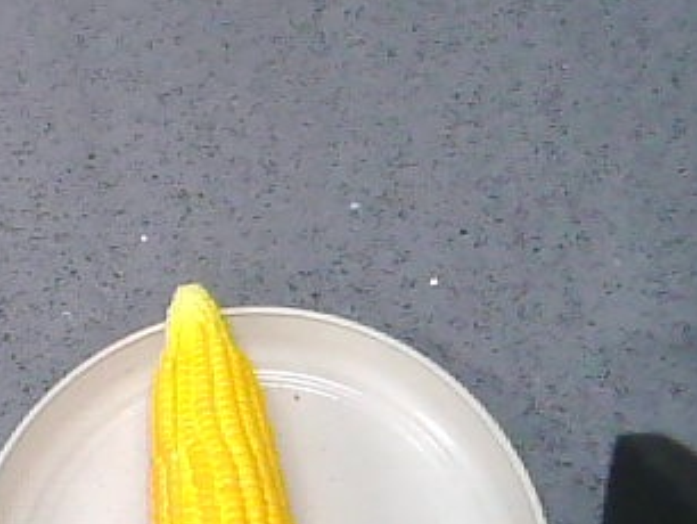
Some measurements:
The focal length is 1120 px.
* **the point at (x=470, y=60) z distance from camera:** 55.9 centimeters.
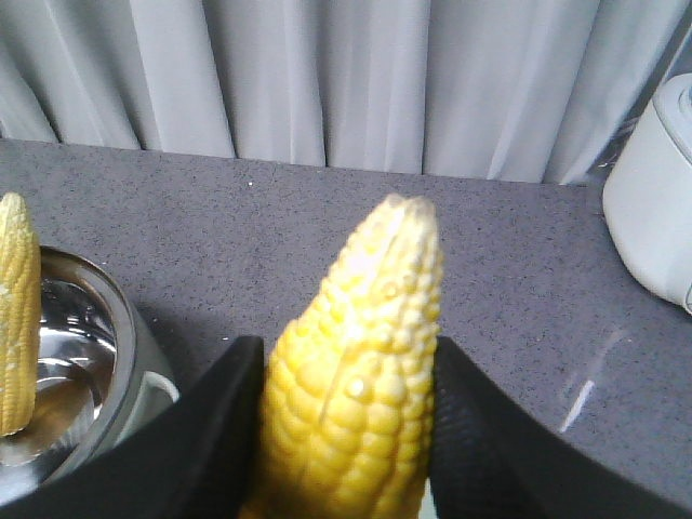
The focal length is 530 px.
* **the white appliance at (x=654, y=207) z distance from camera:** 52.2 centimeters.
